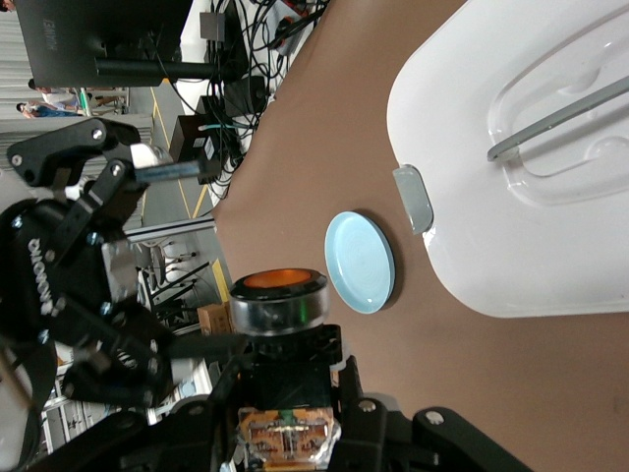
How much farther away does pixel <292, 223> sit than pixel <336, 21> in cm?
26 centimeters
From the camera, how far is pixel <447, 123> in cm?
31 centimeters
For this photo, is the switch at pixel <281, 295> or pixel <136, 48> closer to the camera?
the switch at pixel <281, 295>
